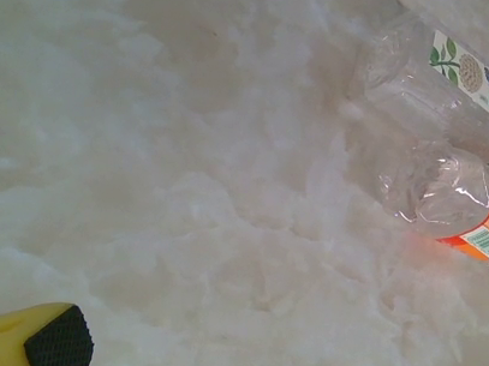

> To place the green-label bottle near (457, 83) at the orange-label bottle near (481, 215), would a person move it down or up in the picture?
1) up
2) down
2
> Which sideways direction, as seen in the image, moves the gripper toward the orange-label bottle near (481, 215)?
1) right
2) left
1
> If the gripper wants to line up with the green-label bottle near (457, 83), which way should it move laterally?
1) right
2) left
1
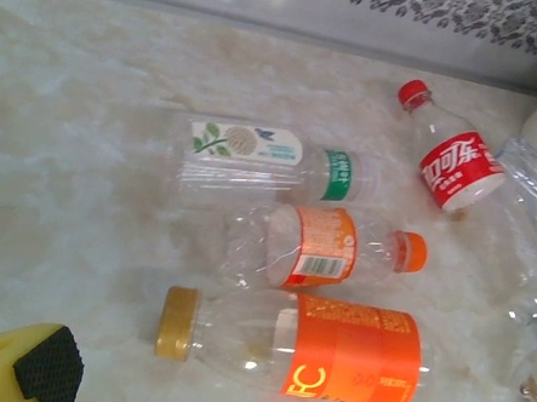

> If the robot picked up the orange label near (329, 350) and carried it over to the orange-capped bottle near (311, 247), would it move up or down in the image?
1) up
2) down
1
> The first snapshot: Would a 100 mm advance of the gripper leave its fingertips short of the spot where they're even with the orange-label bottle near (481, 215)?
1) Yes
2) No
1
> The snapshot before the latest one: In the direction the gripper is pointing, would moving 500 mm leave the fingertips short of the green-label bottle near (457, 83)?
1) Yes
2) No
2
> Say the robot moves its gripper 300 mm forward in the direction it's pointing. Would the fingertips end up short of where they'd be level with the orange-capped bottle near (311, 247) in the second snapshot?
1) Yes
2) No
2
